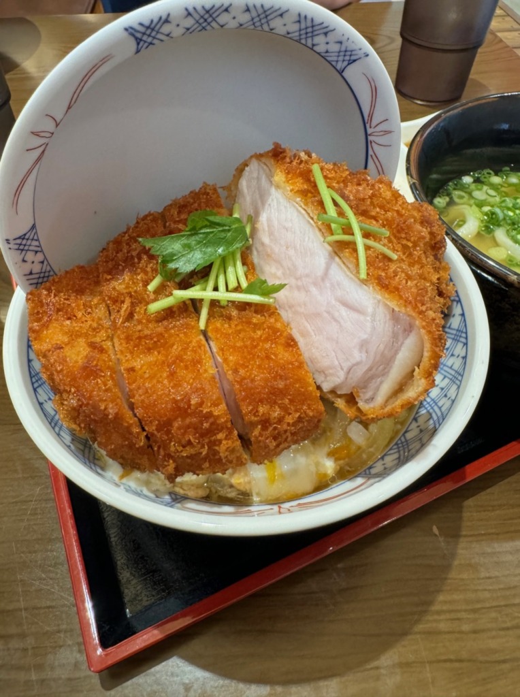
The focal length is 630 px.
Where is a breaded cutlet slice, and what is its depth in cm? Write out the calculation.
Location: (167, 359)
Opposite edges: (122, 233), (204, 472)
Apparent size = √((204 − 122)² + (472 − 233)²) = 253 px
True size ≈ 8.4 cm
Depth = focal length × true size / apparent size = 630 × 8.4 / 253 = 20.9 cm
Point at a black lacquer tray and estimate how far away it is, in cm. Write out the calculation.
Location: (225, 572)
Opposite edges: (79, 603), (518, 432)
Apparent size = √((518 − 79)² + (603 − 432)²) = 471 px
True size ≈ 17.0 cm
Depth = focal length × true size / apparent size = 630 × 17.0 / 471 = 22.7 cm
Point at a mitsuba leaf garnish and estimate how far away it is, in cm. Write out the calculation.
Location: (206, 252)
Opposite edges: (139, 241), (284, 283)
Apparent size = √((284 − 139)² + (283 − 241)²) = 151 px
True size ≈ 5.4 cm
Depth = focal length × true size / apparent size = 630 × 5.4 / 151 = 22.5 cm
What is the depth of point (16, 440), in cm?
26.5
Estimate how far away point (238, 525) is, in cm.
19.3
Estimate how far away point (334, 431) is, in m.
0.239
